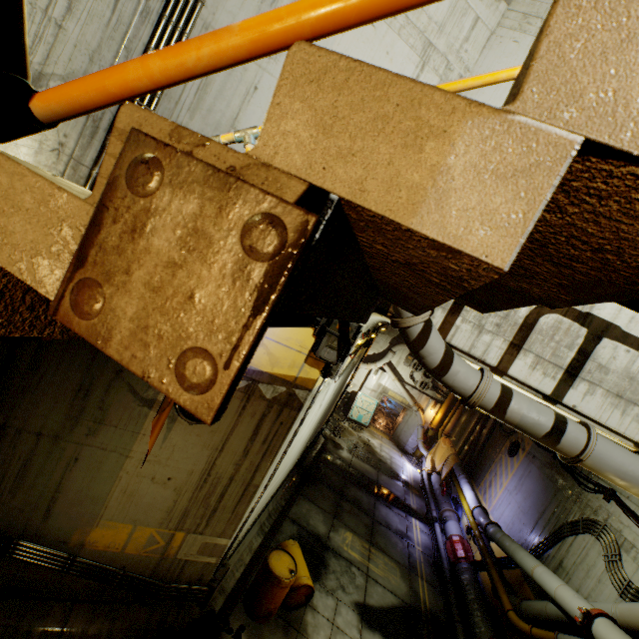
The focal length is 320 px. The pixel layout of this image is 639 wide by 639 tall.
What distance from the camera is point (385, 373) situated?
22.8 metres

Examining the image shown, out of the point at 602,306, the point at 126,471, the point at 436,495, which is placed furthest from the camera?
the point at 436,495

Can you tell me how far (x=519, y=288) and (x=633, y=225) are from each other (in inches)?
30.2

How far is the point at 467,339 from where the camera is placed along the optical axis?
5.15 meters

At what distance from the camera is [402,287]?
1300mm

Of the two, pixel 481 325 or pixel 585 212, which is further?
pixel 481 325

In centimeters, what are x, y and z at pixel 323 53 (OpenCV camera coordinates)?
(1, -51, 61)

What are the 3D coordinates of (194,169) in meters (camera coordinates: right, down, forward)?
(-0.24, -0.29, 0.62)

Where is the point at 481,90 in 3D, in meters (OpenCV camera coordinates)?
(2.64, -3.73, 5.21)

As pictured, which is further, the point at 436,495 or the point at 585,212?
the point at 436,495

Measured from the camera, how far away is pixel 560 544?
966cm

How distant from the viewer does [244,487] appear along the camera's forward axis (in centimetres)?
589

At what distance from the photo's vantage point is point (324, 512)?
1162cm

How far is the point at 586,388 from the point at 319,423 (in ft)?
31.0

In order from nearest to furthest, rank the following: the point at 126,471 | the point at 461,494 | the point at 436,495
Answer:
the point at 126,471 < the point at 461,494 < the point at 436,495

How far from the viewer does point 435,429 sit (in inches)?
846

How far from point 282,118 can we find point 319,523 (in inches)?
498

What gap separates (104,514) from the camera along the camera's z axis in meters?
5.21

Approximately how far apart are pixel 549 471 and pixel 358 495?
7355 millimetres

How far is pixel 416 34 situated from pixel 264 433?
271 inches

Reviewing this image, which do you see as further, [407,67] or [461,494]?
[461,494]

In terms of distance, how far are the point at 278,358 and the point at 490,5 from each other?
21.7 ft

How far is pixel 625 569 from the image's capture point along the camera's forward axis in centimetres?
759
